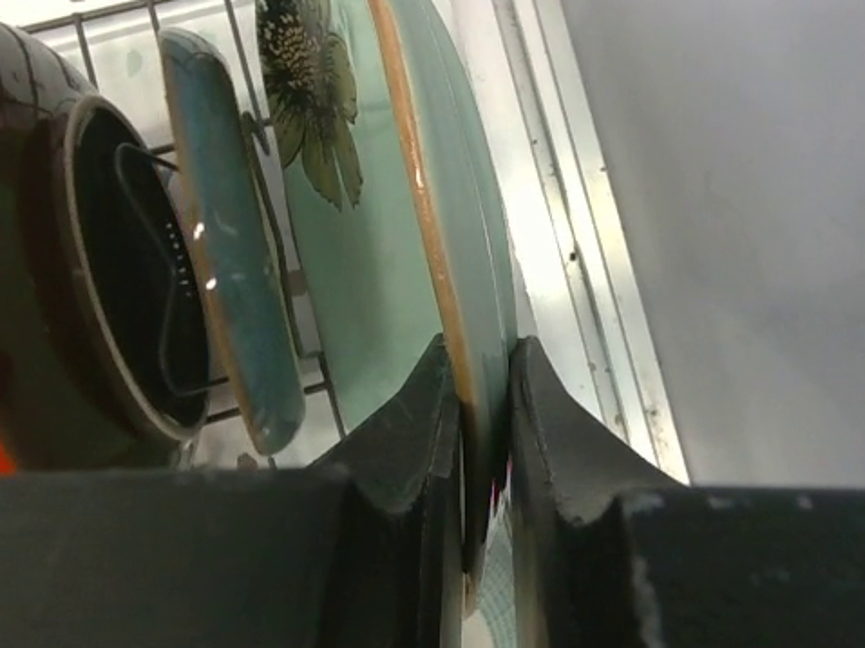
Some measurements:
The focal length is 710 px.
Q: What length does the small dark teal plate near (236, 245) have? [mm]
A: 117 millimeters
